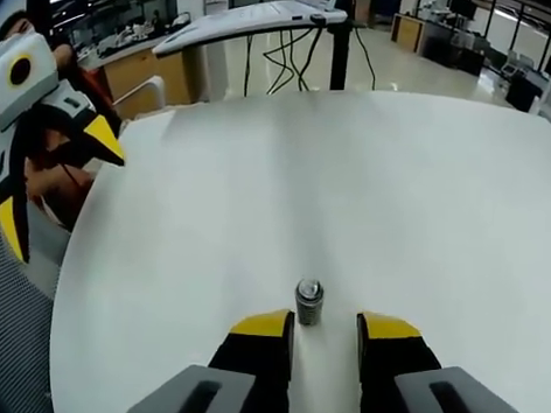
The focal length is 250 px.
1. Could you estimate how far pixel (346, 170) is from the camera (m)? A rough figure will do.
About 0.26 metres.
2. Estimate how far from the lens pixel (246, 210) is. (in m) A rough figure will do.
About 0.23 metres.
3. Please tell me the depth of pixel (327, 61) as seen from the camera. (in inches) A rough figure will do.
About 106 inches.
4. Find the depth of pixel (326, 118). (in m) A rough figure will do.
About 0.34 metres.
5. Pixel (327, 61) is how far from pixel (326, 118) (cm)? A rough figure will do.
About 297 centimetres.
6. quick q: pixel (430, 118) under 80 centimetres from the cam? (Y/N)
Y.
